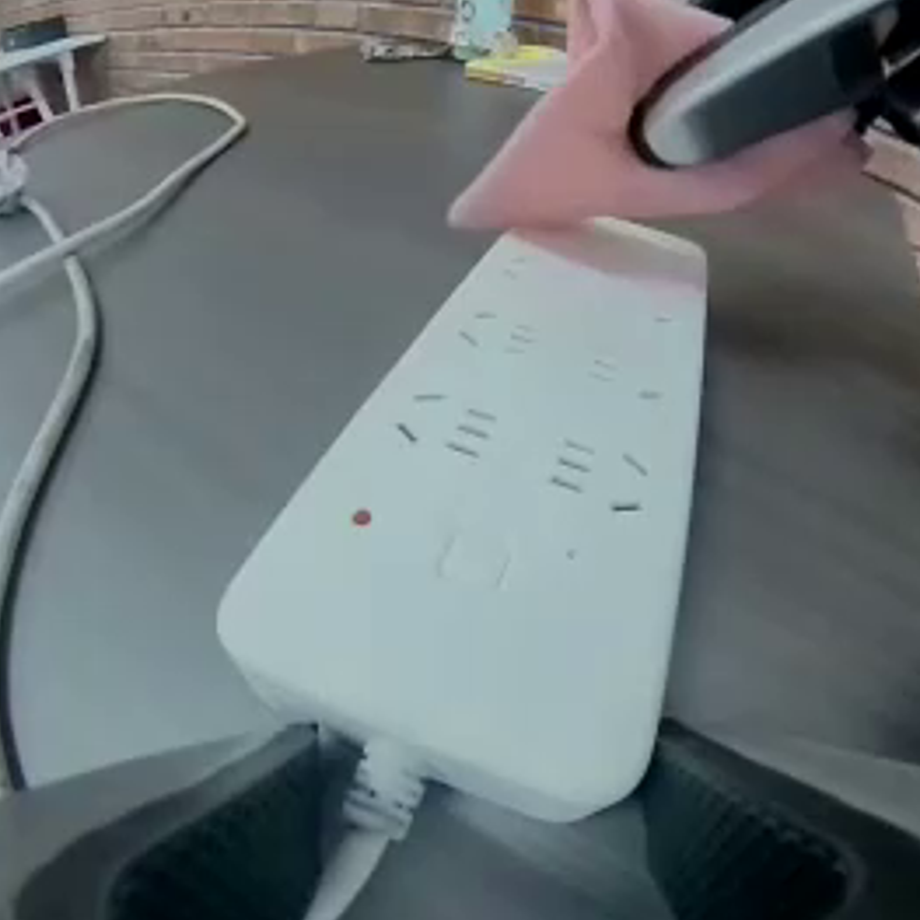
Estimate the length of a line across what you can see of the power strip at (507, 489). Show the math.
Real size ≈ 8.5 cm
Opposite edges: (346, 425), (684, 560)
Size in the image = √((684 − 346)² + (560 − 425)²) = 364 px
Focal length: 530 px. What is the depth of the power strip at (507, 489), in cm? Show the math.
Distance from the camera = focal length × real size ÷ size in the image = 530 × 8.5 ÷ 364 = 12.4 cm
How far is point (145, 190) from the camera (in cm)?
28.2
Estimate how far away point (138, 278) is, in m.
0.22
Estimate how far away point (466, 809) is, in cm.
9.9
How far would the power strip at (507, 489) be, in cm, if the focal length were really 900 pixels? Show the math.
Distance from the camera = focal length × real size ÷ size in the image = 900 × 8.5 ÷ 364 = 21.0 cm
